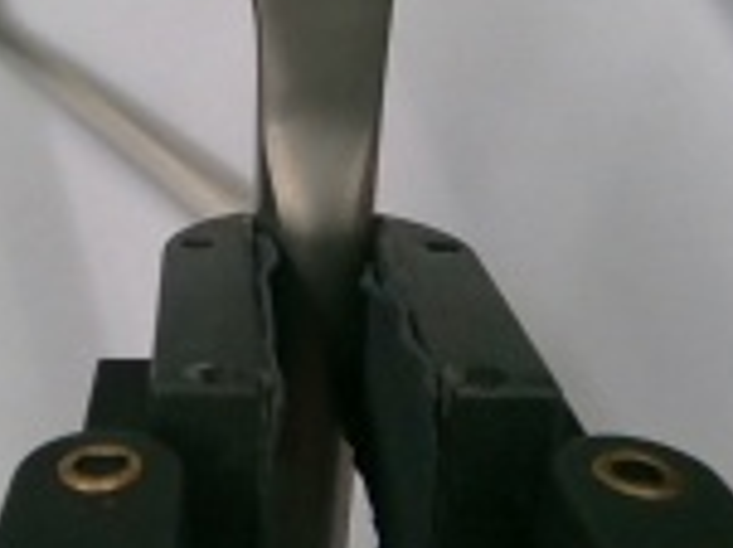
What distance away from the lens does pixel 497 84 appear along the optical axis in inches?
7.73

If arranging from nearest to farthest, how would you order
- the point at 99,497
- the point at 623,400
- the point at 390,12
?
the point at 99,497 → the point at 390,12 → the point at 623,400

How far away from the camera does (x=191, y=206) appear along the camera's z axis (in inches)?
7.19

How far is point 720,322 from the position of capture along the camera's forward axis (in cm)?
18.4

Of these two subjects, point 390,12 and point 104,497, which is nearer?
point 104,497

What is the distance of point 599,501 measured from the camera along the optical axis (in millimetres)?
67

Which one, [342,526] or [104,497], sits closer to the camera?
[104,497]

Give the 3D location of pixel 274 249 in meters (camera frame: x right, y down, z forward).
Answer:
(-0.008, -0.002, 0.090)

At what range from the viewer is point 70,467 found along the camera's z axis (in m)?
0.065

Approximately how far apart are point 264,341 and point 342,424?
0.063ft

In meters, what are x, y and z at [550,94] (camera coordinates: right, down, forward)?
(0.032, -0.033, 0.196)

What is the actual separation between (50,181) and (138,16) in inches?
1.48

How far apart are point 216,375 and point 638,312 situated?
123mm

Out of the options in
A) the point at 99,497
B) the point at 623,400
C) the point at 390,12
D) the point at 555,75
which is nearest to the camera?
the point at 99,497

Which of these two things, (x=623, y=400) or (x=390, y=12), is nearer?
(x=390, y=12)

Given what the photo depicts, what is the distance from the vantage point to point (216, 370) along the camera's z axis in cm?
7.3

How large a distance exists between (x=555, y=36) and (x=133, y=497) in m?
0.157

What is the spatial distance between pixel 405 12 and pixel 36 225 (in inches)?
3.14

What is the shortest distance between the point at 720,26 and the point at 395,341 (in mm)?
146

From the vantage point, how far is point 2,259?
6.97 inches

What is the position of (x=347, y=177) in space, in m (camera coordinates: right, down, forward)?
(-0.002, -0.008, 0.089)

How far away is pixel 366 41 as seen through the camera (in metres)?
0.087

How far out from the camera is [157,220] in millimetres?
182
